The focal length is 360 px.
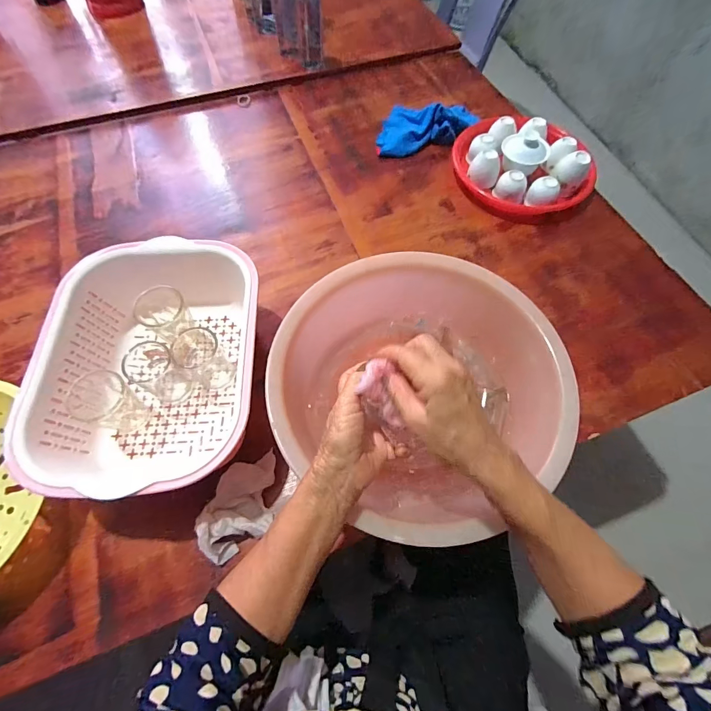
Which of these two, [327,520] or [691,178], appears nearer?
[327,520]

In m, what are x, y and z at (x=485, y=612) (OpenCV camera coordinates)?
(0.152, 0.301, 0.426)

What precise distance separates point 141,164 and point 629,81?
163.1 cm

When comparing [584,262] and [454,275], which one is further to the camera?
[584,262]

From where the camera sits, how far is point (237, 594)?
0.28 m

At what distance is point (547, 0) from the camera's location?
142.1 centimetres

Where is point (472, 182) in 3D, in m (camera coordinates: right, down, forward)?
(0.212, -0.314, 0.661)

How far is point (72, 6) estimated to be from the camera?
0.98 metres

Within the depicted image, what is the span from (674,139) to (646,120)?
141mm

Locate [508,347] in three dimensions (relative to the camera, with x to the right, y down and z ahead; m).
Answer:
(0.196, -0.011, 0.466)

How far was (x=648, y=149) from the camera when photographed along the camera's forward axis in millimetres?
1318

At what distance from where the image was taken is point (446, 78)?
0.81 meters

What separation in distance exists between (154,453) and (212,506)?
4.19 inches

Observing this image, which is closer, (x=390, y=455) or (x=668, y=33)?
(x=390, y=455)

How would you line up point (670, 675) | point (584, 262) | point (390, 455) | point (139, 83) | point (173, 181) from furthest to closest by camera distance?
point (139, 83) > point (173, 181) > point (584, 262) > point (390, 455) > point (670, 675)

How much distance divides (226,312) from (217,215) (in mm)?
200

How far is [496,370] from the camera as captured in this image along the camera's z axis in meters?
0.48

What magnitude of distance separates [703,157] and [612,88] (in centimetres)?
45.9

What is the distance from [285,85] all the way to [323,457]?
861 mm

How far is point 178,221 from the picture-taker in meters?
0.62

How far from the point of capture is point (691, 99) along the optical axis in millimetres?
1135

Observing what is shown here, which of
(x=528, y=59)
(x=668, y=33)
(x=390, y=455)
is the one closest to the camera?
(x=390, y=455)

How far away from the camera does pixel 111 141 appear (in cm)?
73.2
